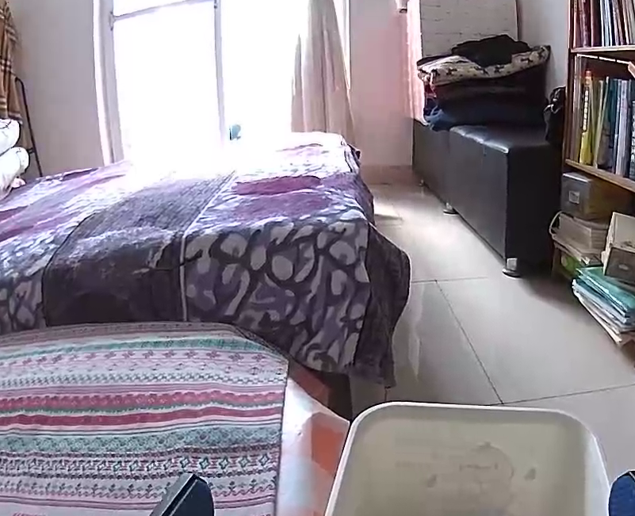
Q1. Give the depth of the surface at column 175, row 298 relative to the camera. Answer in cm.
A1. I'd estimate 71.0 centimetres.

Q2. Give the depth of the surface at column 82, row 187 relative to the camera. Answer in cm.
A2. I'd estimate 153.9 centimetres.

Q3. Give the depth of the surface at column 298, row 221 relative to the camera. Answer in cm.
A3. I'd estimate 74.5 centimetres.

Q4. Give the depth of the surface at column 445, row 358 relative to the camera. Answer in cm.
A4. I'd estimate 98.2 centimetres.

